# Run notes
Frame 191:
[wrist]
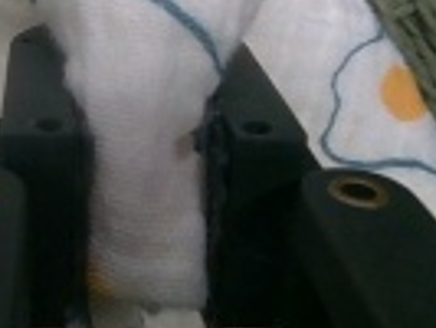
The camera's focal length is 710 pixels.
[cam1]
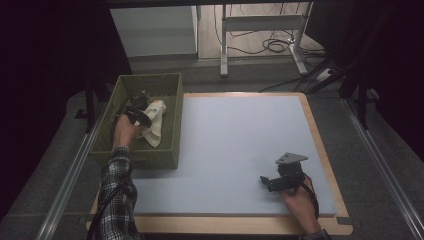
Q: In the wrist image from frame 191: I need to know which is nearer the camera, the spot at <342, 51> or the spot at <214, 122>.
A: spot at <214, 122>
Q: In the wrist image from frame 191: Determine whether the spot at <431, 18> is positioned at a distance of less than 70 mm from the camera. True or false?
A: False.
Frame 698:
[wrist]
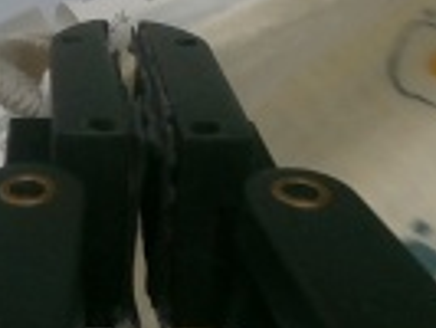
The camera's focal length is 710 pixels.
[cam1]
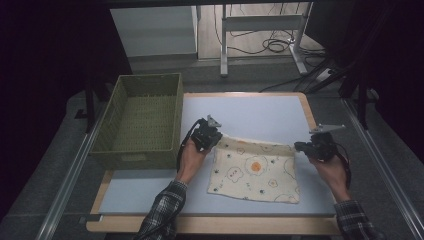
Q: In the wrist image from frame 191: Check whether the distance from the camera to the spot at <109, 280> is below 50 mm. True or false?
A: False.
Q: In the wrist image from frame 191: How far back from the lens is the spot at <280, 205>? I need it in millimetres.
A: 89
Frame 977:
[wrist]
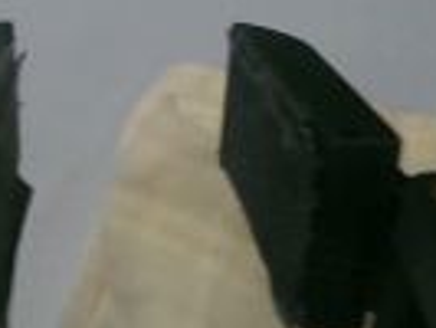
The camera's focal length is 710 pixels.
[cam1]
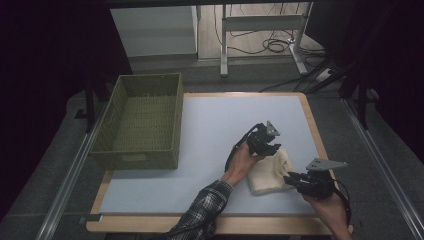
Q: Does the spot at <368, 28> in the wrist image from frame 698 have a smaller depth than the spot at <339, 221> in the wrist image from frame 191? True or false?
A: False.
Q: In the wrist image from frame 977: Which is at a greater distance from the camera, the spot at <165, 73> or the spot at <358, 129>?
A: spot at <165, 73>
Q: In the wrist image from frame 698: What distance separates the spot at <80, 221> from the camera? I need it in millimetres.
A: 71
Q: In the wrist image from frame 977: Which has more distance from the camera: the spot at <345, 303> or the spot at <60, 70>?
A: spot at <60, 70>
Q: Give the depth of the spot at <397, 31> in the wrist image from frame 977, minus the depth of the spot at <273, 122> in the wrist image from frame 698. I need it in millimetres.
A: 41
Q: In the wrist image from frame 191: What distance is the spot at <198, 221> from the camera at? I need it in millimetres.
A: 99
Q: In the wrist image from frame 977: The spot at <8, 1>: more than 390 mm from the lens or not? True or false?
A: False.
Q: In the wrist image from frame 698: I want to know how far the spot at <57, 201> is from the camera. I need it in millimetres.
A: 74
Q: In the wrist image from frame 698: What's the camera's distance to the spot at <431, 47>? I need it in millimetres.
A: 169
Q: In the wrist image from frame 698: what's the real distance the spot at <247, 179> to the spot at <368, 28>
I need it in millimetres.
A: 96
